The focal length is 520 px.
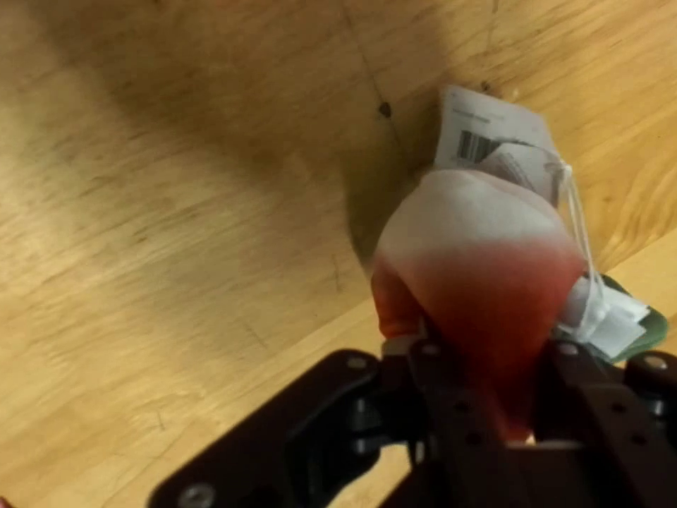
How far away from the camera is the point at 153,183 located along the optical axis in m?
0.18

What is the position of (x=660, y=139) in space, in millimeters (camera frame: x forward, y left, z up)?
(244, -159, 57)

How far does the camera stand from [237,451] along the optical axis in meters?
0.09

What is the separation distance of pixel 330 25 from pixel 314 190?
0.191 ft

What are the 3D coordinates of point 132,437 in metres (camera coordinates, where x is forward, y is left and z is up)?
(0.229, 0.088, -0.079)

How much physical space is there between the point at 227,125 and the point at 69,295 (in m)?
0.08

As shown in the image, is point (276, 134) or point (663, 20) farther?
point (663, 20)

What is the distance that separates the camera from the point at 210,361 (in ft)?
0.73

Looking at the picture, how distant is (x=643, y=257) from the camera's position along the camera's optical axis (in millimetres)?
287

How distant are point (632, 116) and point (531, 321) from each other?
15.4 cm

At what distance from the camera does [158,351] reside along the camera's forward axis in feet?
0.69

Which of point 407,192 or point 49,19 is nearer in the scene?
point 49,19

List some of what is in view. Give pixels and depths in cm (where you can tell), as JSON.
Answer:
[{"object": "green leaf", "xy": [655, 331]}, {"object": "plush toy", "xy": [482, 262], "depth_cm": 13.8}]

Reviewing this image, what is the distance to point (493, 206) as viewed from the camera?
14.7cm

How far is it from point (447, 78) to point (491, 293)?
0.10 m

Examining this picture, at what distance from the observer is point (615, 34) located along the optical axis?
207 mm

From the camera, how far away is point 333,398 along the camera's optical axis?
0.350 feet

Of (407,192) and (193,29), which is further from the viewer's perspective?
(407,192)
